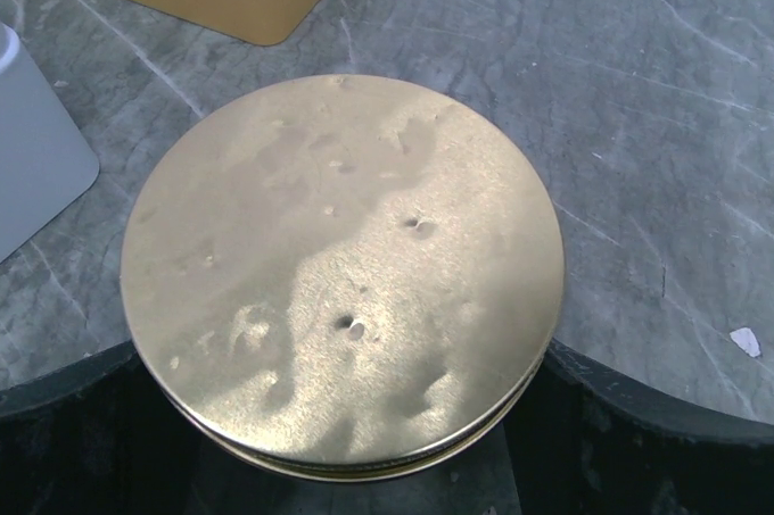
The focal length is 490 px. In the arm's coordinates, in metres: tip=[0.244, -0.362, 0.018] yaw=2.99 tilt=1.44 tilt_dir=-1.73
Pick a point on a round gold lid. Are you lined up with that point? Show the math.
Round gold lid: pixel (344, 254)
Spot straight below the gripper: (357, 314)
Gap right in the picture ≈ -0.004 m
Gap up in the picture ≈ -0.017 m, after correcting for the viewing angle (in raw pixels, the point is above the landing spot)
Picture right, in the arm's axes = (cos(yaw), sin(yaw)) = (cos(2.99), sin(2.99)) = (-0.989, 0.151)
Picture up, in the arm's axes = (-sin(yaw), cos(yaw)) = (-0.151, -0.989)
Move = gap right · picture right + gap up · picture up = -0.004 · (-0.989, 0.151) + (-0.017) · (-0.151, -0.989) = (0.007, 0.016) m
New position = tip + move = (0.244, -0.362) + (0.007, 0.016) = (0.251, -0.346) m
Length of the move = √(0.007² + 0.016²) = 0.017 m
Lined up (within 0.02 m)? 0.017 < 0.02, so yes
